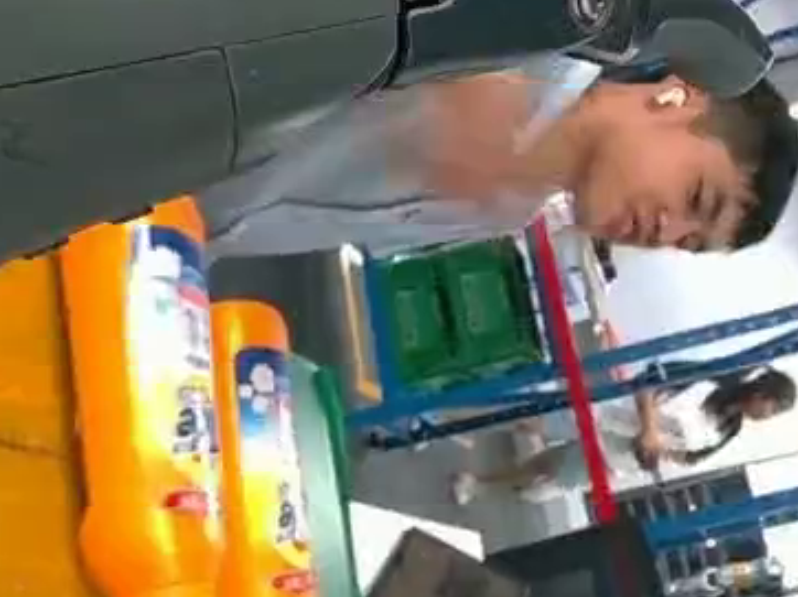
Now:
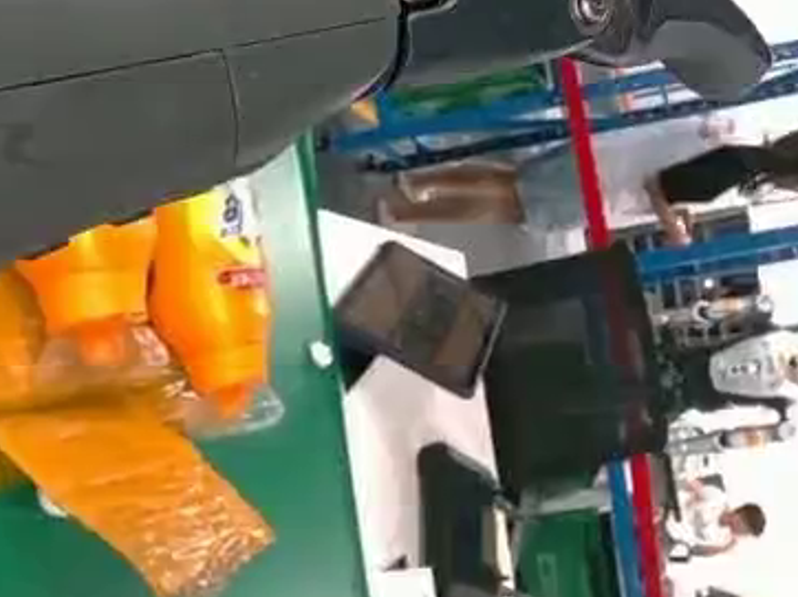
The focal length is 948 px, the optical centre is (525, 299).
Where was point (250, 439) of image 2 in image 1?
out of view
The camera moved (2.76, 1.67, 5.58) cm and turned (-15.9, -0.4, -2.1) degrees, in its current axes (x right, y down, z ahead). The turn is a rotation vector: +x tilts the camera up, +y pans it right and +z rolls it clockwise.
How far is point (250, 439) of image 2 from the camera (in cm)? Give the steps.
Same point in image 1: out of view, so can't triangulate
Depth by eye ≈ 71.3 cm
